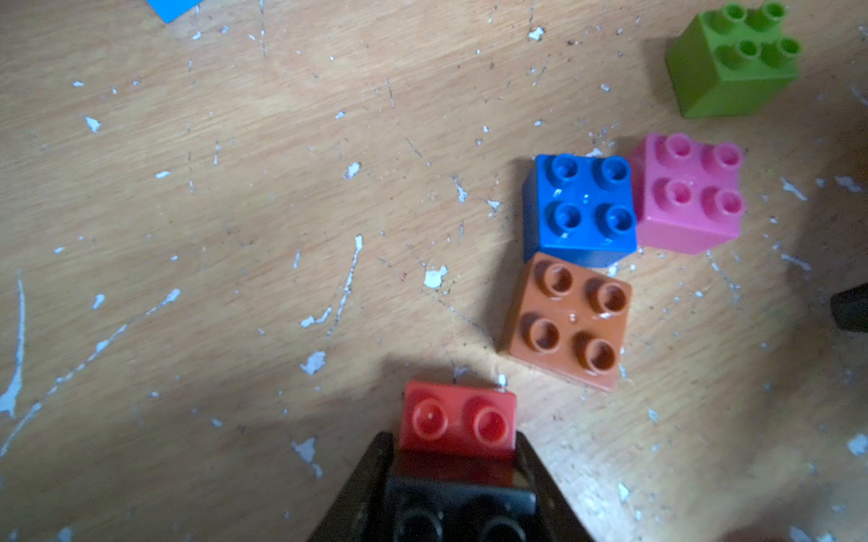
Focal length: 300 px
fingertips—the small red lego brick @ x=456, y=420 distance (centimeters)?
1.6 cm.

